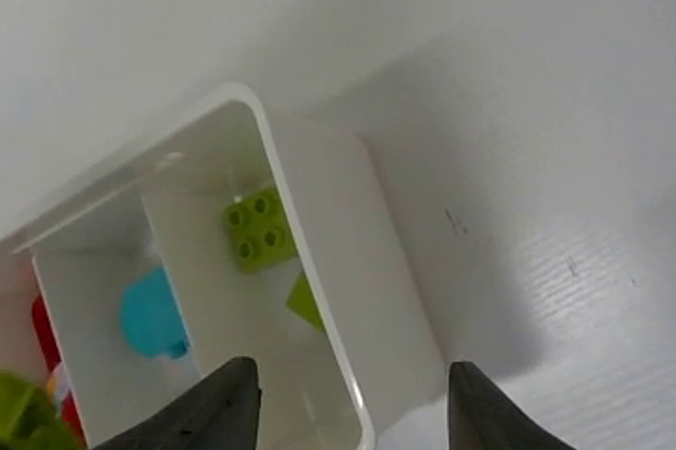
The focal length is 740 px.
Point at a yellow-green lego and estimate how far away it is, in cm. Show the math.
Position in the image: (256, 222)
Opposite edges: (245, 195), (269, 266)
Apparent size = √((269 − 245)² + (266 − 195)²) = 75 px
True size ≈ 3.5 cm
Distance from the camera = focal length × true size ÷ apparent size = 740 × 3.5 ÷ 75 = 34.5 cm
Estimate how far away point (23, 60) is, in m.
0.448
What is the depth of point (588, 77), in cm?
28.8
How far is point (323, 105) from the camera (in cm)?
34.7
